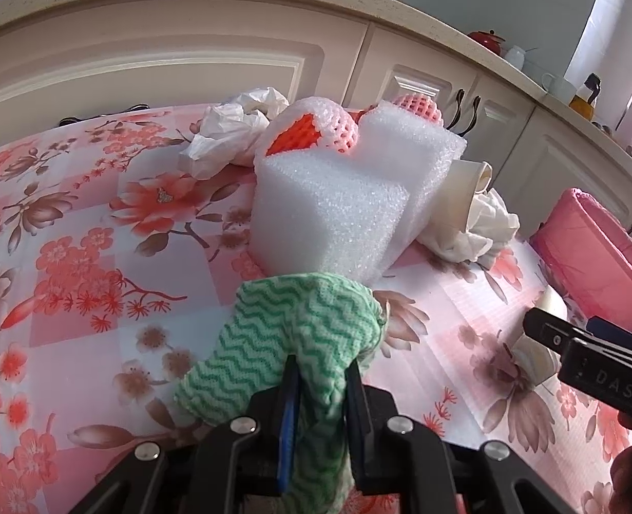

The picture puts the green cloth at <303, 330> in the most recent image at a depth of 11 cm.
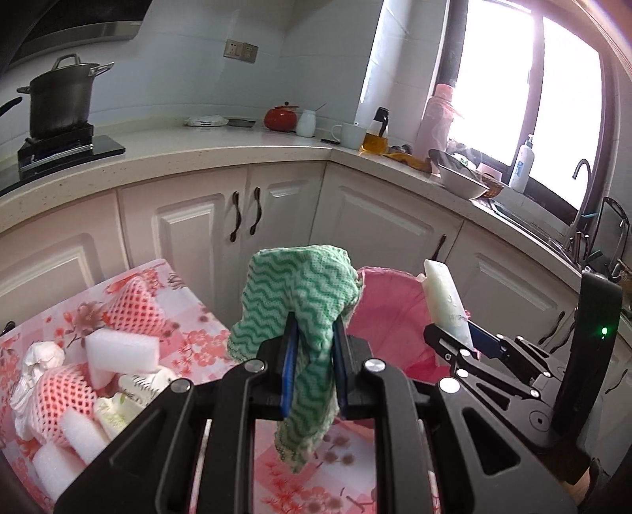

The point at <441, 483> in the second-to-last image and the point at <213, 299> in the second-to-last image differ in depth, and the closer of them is the point at <441, 483> in the second-to-last image.
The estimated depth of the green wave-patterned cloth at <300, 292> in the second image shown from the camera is 12 cm.
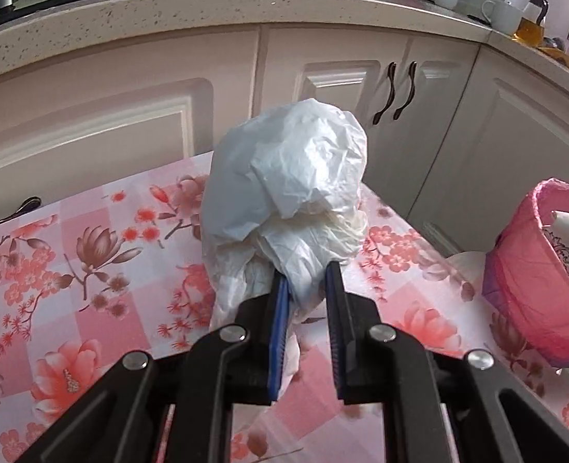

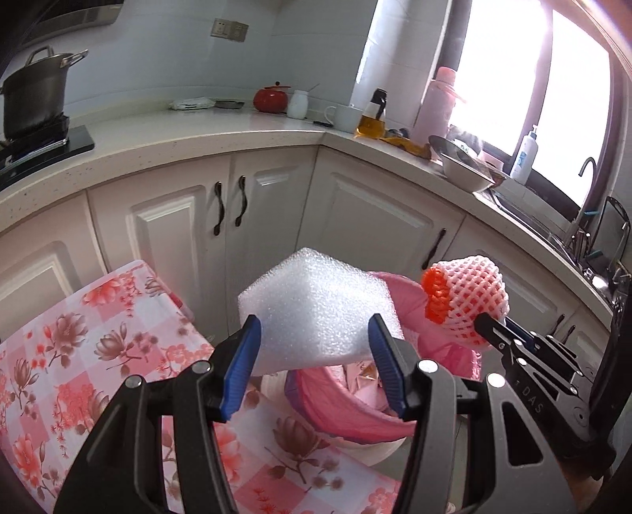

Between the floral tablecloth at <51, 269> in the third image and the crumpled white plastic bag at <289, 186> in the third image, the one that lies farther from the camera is the floral tablecloth.
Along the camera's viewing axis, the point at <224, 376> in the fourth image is 7 cm out.
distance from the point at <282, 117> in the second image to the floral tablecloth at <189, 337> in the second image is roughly 88 cm
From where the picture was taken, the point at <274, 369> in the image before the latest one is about 7 cm away.
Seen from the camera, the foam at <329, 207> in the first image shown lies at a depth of 13 cm.
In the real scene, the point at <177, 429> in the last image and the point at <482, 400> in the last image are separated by 10 cm, point to point.
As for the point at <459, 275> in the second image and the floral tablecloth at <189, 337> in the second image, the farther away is the point at <459, 275> in the second image.
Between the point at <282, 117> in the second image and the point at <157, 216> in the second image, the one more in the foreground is the point at <157, 216> in the second image.
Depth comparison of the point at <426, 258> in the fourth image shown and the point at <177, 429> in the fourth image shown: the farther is the point at <426, 258> in the fourth image shown.
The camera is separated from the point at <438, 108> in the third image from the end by 72 cm.
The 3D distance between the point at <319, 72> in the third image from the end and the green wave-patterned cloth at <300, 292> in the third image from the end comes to 107 cm.
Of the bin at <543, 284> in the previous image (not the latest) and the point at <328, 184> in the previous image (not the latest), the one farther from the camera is the bin at <543, 284> in the previous image (not the latest).
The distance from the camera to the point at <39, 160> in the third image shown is 27 cm.
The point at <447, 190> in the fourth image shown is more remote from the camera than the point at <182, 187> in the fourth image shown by 9 cm.
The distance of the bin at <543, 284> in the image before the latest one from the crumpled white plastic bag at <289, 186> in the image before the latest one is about 30 cm.
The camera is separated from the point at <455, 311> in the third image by 27 cm.
